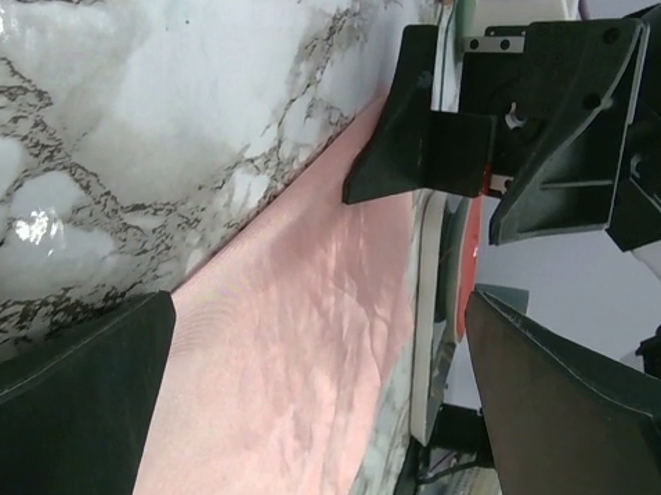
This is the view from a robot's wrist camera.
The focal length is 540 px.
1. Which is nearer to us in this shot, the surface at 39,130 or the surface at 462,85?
the surface at 39,130
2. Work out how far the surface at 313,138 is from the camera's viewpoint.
roughly 9.8 in
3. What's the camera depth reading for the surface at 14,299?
roughly 4.3 in
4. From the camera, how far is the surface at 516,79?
roughly 12.3 in
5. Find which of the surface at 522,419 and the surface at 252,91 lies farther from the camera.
the surface at 252,91
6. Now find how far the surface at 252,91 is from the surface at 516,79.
roughly 7.4 in
